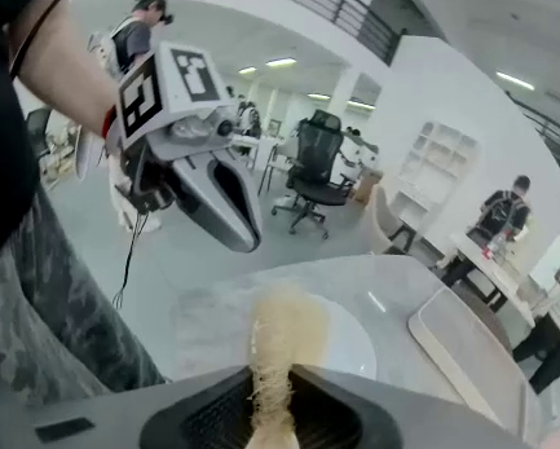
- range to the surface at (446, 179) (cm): 253.3
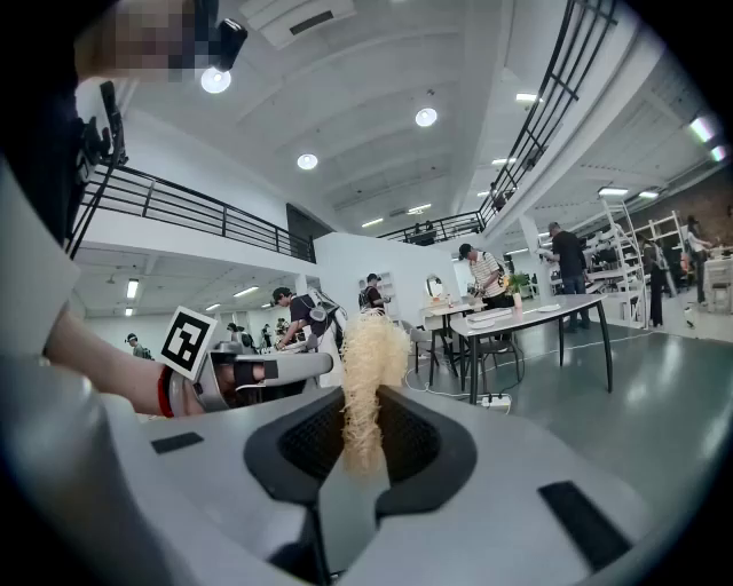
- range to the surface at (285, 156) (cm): 347.7
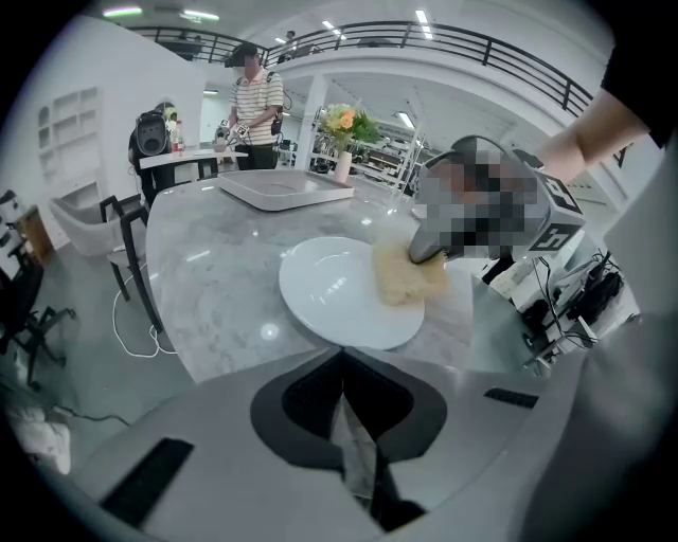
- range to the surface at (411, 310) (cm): 15.7
